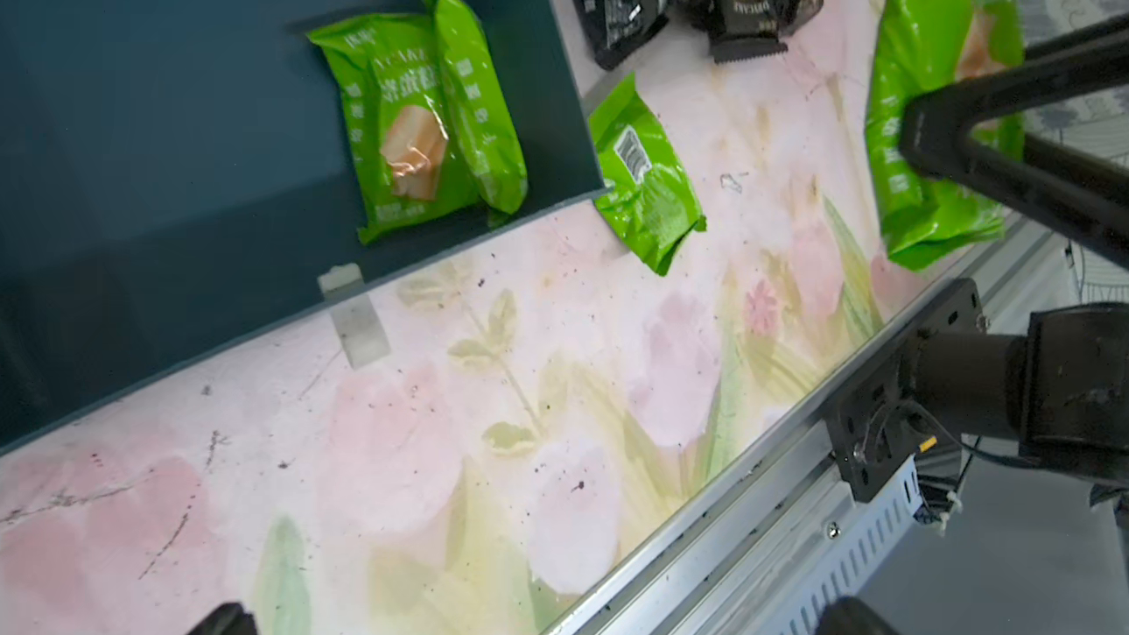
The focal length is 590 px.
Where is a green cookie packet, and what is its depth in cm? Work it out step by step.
Location: (652, 211)
Opposite edges: (597, 107), (674, 253)
Apparent span = sqrt((674 - 597)**2 + (253 - 107)**2) = 165 px
Real span ~ 7.3 cm
Distance = focal length * real span / apparent span = 590 * 7.3 / 165 = 26.1 cm
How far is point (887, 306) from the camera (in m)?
0.407
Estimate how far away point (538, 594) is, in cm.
26.5
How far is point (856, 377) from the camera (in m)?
0.381
